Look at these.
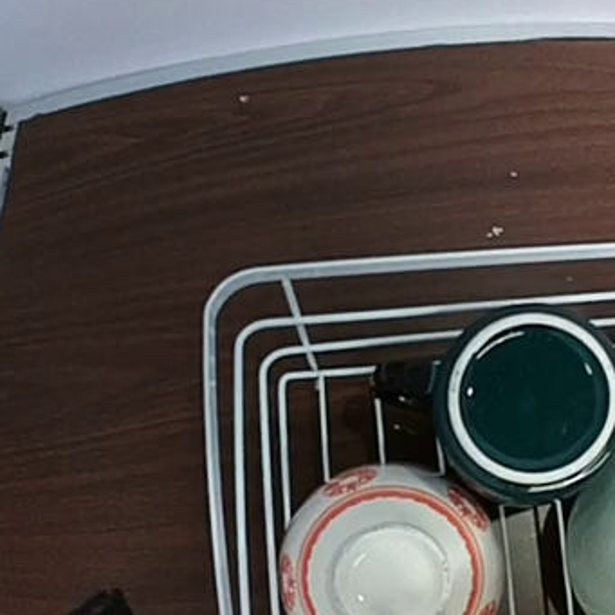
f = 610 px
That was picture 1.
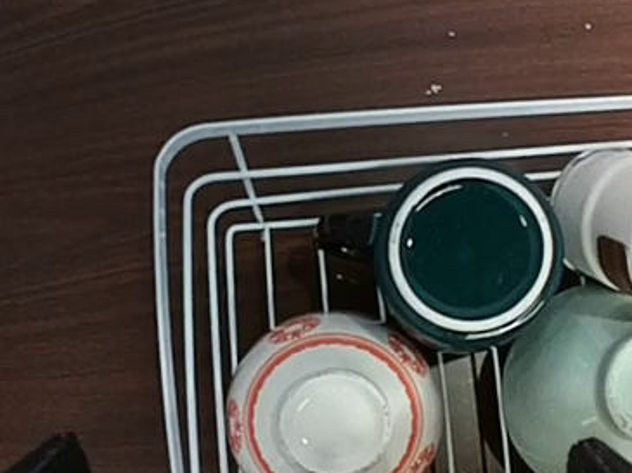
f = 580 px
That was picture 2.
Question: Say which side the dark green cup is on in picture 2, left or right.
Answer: right

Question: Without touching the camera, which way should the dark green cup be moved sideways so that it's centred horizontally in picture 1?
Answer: left

